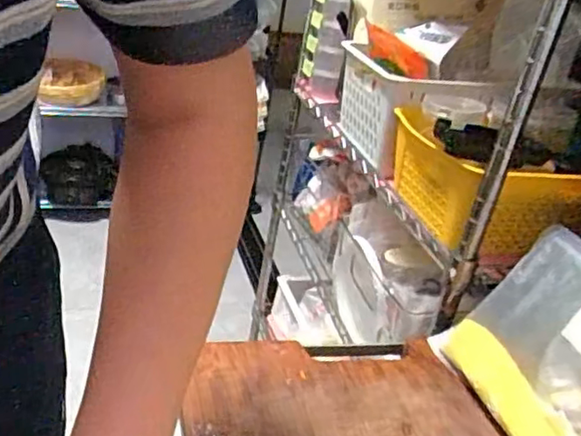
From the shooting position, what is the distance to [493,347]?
58.0 cm

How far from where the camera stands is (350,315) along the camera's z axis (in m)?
0.874

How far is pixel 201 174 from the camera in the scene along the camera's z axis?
14.07 inches

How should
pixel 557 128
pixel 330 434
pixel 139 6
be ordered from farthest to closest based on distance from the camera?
pixel 557 128, pixel 330 434, pixel 139 6

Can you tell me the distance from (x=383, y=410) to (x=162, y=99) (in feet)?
1.066

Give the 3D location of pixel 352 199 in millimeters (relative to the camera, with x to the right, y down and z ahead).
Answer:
(91, -29, 968)

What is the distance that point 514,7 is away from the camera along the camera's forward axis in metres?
0.926

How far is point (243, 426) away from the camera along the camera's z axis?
48.5 cm

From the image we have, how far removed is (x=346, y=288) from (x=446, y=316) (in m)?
0.253

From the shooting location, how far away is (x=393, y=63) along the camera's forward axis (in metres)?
0.769

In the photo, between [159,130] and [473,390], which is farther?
[473,390]

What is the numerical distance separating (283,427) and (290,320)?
0.705 metres

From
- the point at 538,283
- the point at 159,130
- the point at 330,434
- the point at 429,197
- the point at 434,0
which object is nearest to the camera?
the point at 159,130

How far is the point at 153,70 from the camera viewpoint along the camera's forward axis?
0.351m

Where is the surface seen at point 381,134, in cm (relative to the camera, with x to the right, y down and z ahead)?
(10.7, -10.1, 77.0)

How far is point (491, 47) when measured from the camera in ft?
3.043

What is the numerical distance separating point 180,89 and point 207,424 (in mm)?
267

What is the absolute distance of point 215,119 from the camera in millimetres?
359

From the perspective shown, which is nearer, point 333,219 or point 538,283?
point 538,283

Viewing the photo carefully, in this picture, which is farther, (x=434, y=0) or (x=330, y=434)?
(x=434, y=0)

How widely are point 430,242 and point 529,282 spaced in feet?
0.412

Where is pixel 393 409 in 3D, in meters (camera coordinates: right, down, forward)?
(0.082, 0.159, 0.533)

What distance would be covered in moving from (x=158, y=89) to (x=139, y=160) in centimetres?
4.4
